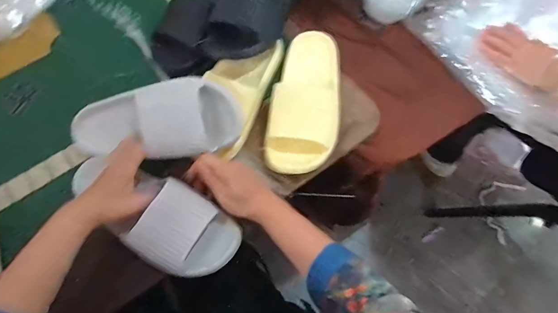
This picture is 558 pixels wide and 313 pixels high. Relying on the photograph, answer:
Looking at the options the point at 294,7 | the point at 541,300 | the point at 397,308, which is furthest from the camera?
the point at 541,300

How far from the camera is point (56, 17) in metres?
0.625

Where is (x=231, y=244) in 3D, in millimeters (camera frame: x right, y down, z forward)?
(-64, 118, 432)

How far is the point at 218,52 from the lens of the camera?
1.786 feet

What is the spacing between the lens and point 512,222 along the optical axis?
0.974m

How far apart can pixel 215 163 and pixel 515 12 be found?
2.106 feet

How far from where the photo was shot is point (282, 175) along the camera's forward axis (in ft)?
1.564

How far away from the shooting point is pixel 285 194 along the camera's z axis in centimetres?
47.3

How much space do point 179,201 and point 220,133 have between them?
10.6 centimetres

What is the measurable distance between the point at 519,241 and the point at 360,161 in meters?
0.747

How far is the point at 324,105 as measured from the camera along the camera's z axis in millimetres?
505

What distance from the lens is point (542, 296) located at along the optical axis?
87.5cm

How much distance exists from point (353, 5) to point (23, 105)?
653 mm

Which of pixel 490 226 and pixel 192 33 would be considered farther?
pixel 490 226

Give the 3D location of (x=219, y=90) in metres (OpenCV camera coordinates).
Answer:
(-0.078, -0.087, 0.428)

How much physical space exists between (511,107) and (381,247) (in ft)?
1.791

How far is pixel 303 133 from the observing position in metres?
0.483

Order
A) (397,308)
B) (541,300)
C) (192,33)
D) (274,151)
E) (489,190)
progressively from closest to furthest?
(397,308)
(274,151)
(192,33)
(541,300)
(489,190)

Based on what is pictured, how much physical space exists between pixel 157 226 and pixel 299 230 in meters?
0.185

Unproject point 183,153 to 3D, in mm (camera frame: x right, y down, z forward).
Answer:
(-129, -4, 437)

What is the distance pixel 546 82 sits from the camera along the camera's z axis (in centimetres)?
53.2

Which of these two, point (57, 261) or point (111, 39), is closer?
point (57, 261)

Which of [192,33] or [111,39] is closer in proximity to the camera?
[192,33]
